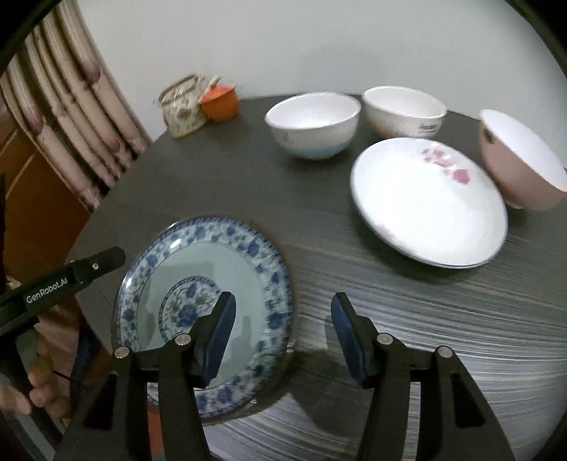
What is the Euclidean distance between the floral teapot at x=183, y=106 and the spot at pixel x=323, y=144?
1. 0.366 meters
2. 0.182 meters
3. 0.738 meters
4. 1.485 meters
1.

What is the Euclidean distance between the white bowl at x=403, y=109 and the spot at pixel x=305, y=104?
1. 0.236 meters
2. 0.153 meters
2.

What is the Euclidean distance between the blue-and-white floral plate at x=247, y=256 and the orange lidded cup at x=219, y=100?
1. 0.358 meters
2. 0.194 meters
1.

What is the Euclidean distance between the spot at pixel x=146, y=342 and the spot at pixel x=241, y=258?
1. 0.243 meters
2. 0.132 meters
2.

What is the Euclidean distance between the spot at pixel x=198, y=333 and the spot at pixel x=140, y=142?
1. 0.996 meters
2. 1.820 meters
1.

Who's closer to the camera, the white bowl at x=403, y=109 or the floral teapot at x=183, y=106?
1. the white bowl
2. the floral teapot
1.

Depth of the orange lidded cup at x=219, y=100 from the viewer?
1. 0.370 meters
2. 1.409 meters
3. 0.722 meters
1.

